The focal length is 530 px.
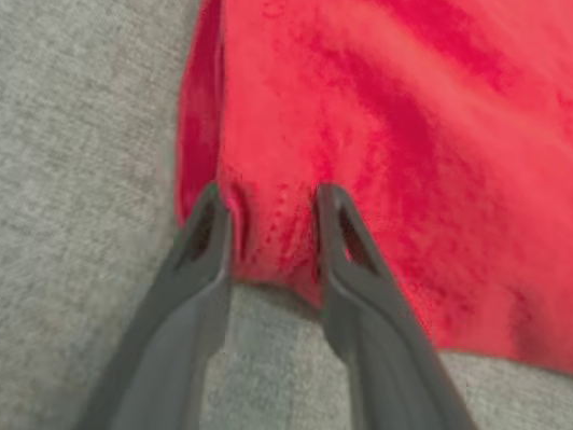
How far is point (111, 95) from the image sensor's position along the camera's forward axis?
98mm

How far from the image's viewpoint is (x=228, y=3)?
11.0 centimetres

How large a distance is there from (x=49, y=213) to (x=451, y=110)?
0.089 meters

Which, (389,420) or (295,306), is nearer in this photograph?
(389,420)

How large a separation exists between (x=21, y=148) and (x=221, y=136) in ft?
0.116

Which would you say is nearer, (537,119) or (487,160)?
(487,160)

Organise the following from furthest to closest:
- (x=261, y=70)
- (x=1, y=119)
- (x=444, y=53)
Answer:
(x=444, y=53), (x=261, y=70), (x=1, y=119)

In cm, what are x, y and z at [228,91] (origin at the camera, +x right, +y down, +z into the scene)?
(-1.1, -2.5, 10.3)

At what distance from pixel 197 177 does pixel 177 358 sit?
41 millimetres

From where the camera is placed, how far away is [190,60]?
107 millimetres

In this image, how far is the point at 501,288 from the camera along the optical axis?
12.2 centimetres

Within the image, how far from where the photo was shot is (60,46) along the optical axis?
9.5 centimetres

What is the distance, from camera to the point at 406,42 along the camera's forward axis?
5.03 inches

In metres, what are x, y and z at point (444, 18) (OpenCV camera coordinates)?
(0.042, -0.052, 0.137)

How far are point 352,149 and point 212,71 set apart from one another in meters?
0.035

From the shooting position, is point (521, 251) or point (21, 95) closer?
point (21, 95)

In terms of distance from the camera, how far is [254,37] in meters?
0.112

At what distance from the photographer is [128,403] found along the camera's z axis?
0.062m

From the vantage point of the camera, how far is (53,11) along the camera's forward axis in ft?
0.316

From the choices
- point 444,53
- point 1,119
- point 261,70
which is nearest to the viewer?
point 1,119

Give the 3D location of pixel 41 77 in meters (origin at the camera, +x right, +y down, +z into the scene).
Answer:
(-0.045, -0.025, 0.092)

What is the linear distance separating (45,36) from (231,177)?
0.146ft

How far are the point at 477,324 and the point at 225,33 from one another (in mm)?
85
